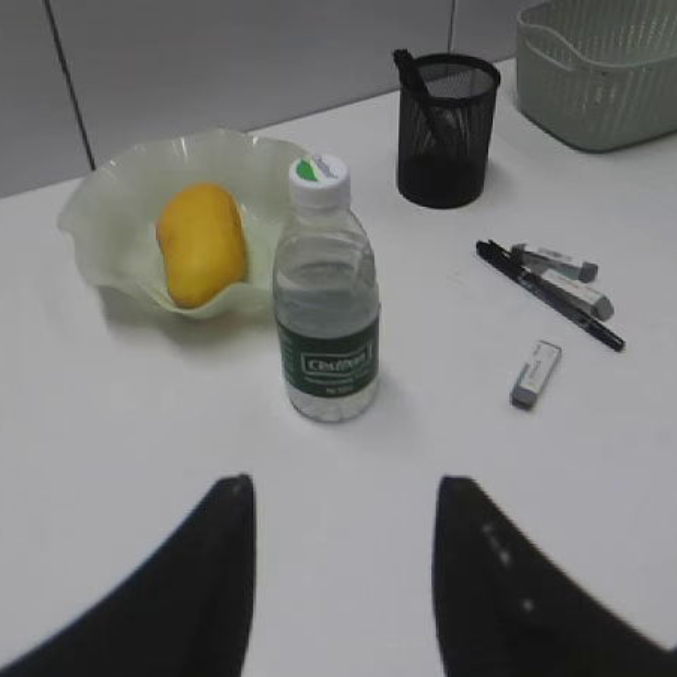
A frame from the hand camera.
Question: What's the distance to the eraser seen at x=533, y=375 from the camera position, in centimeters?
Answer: 47.5 cm

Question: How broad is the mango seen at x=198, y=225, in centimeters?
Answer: 5.9 cm

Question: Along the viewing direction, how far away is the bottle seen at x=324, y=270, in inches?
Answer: 15.2 in

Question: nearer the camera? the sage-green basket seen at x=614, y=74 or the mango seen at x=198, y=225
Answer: The mango

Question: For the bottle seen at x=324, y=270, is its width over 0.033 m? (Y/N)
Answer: Y

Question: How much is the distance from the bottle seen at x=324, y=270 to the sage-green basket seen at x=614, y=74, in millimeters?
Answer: 381 mm

